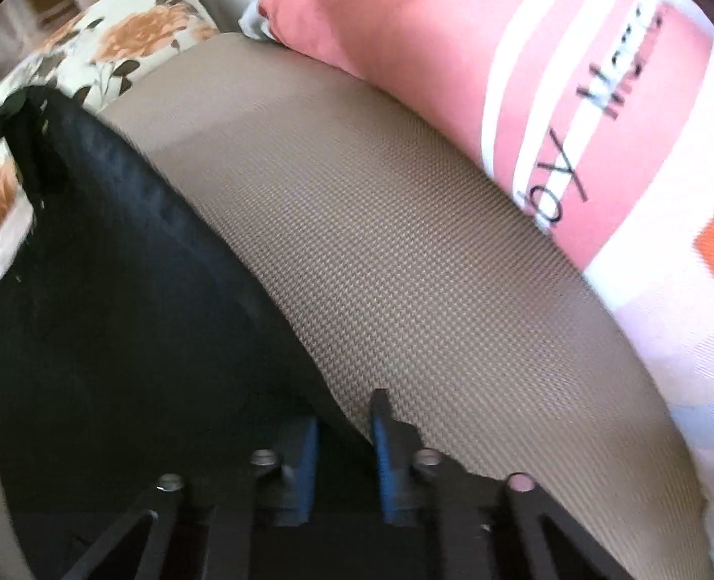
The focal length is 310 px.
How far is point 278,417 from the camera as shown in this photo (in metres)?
0.120

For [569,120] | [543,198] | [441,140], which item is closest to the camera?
[569,120]

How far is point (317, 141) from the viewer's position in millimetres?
186

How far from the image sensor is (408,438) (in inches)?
3.34

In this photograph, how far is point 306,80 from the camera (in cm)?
22.3

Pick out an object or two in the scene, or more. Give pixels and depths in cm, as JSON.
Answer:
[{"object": "beige woven mattress", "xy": [399, 258], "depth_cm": 14.7}, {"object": "black fabric pants", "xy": [110, 298], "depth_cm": 14.7}]

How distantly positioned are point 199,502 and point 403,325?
10.5 cm

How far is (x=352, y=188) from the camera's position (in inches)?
6.58

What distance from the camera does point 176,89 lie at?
267 mm

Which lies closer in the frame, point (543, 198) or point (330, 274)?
point (543, 198)

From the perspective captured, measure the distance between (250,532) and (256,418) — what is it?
78 millimetres

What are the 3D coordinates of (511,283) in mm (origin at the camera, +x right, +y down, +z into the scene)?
(74, -4, 137)

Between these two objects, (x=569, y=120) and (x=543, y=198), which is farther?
(x=543, y=198)

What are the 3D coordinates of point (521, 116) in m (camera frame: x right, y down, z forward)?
(0.062, -0.067, 0.094)

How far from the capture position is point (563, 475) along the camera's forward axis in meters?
0.099

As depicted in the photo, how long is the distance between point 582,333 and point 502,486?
0.100m

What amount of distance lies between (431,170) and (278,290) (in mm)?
107

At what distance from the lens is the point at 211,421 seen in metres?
0.121
